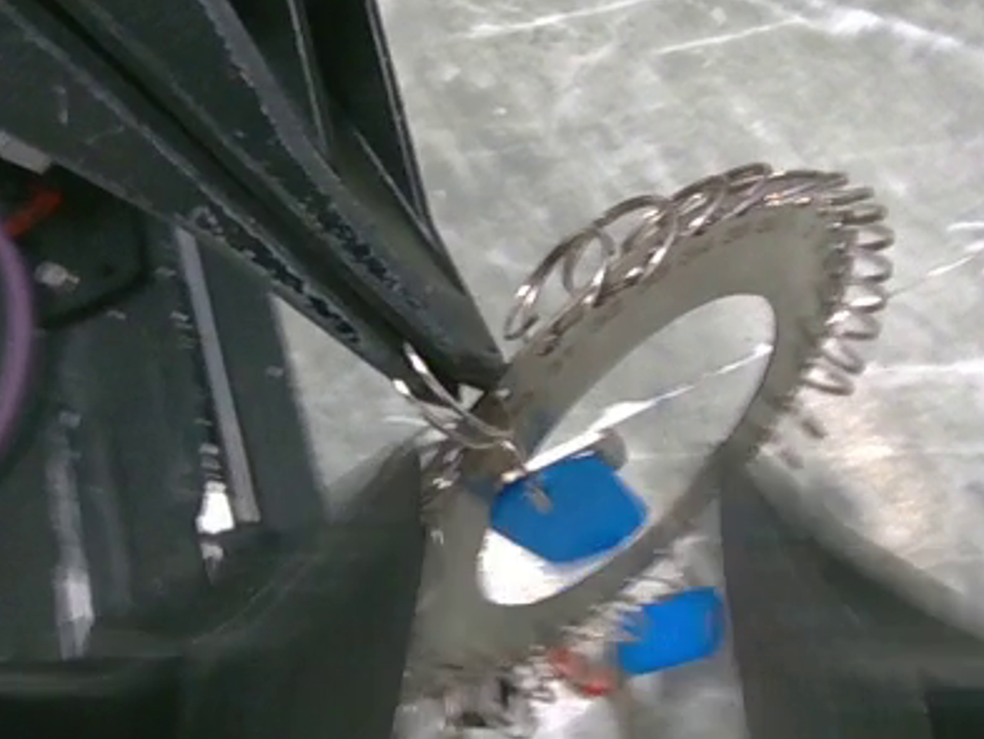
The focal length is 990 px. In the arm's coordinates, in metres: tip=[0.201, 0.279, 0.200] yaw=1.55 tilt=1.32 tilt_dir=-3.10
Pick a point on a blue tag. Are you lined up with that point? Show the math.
Blue tag: at (674, 632)
Where the gripper would land if lowered vertically: (729, 639)
Error right in the picture ≈ -0.014 m
Error up in the picture ≈ 0.000 m
Picture right, in the arm's axes = (cos(yaw), sin(yaw)) = (cos(1.55), sin(1.55)) = (0.021, 1.000)
Picture up, in the arm's axes = (-sin(yaw), cos(yaw)) = (-1.000, 0.021)
Move = error right * picture right + error up * picture up = -0.014 * (0.021, 1.000) + 0.000 * (-1.000, 0.021) = (0.000, -0.014) m
Target = tip + move = (0.201, 0.279) + (0.000, -0.014) = (0.201, 0.265) m
Length of the move = sqrt(0.000^2 + (-0.014)^2) = 0.014 m
Lined up (within 0.02 m)? 0.014 < 0.02, so yes
